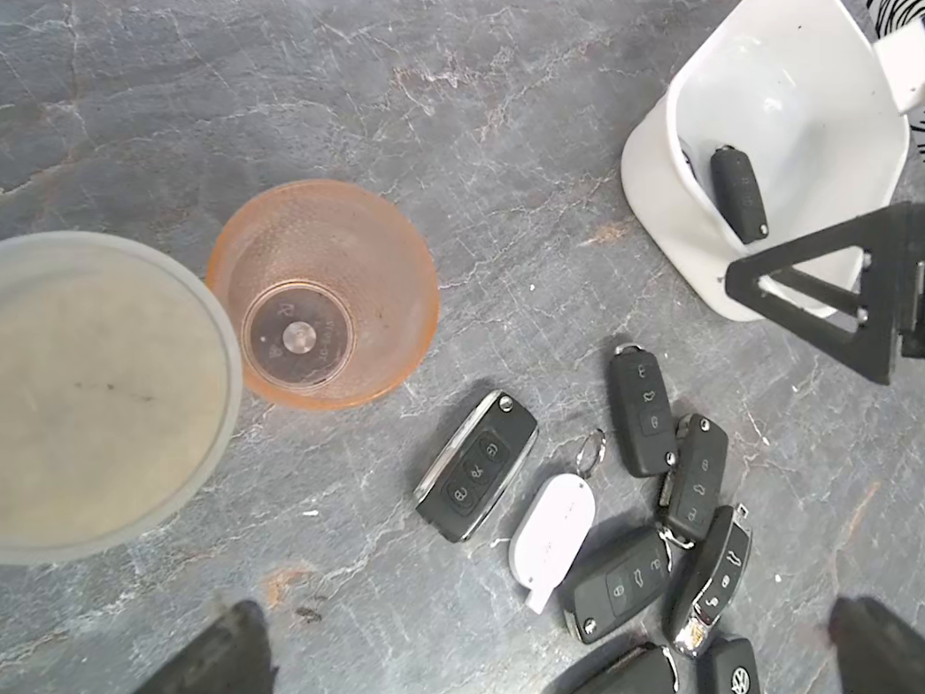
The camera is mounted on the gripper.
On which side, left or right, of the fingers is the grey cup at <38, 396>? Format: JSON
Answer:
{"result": "left"}
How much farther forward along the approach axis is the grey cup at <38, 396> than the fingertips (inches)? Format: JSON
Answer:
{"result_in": 1.5}
